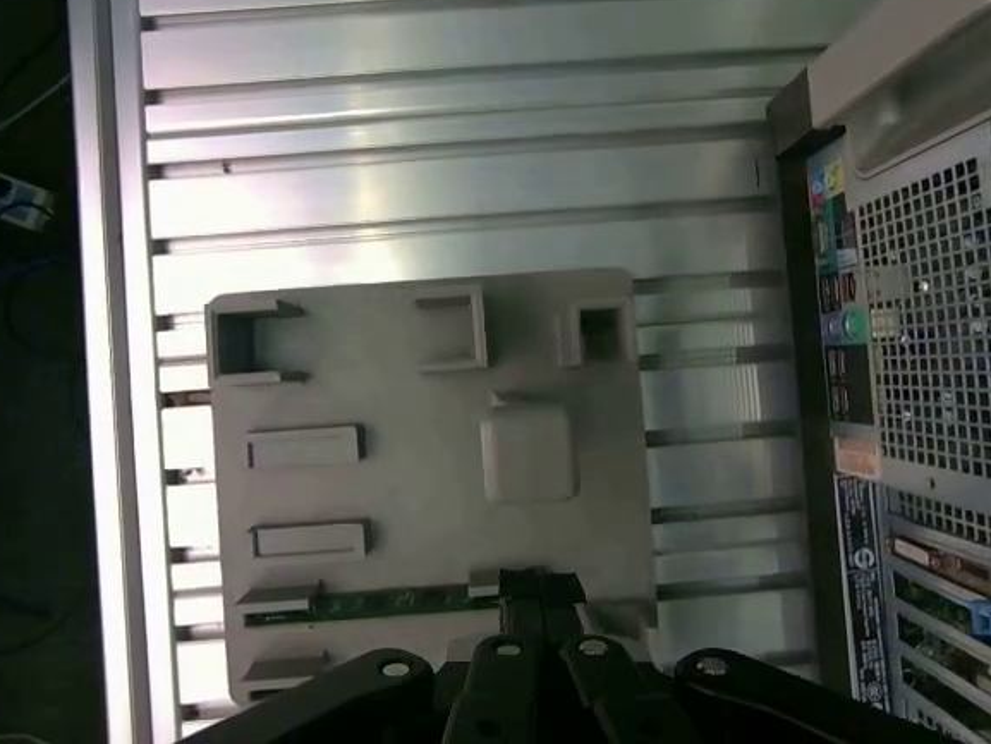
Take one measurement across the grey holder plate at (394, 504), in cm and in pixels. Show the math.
Real span ≈ 21.6 cm
Edges: (219, 498), (646, 470)
Span in the image = √((646 − 219)² + (498 − 470)²) = 428 px
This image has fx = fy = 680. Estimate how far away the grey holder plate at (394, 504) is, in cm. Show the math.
Distance from the camera = focal length × real span / span in the image = 680 × 21.6 / 428 = 34.3 cm
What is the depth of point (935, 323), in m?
0.255
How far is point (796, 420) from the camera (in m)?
0.354
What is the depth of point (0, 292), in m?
1.160
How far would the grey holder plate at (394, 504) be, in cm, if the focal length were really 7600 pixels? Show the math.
Distance from the camera = focal length × real span / span in the image = 7600 × 21.6 / 428 = 383.6 cm
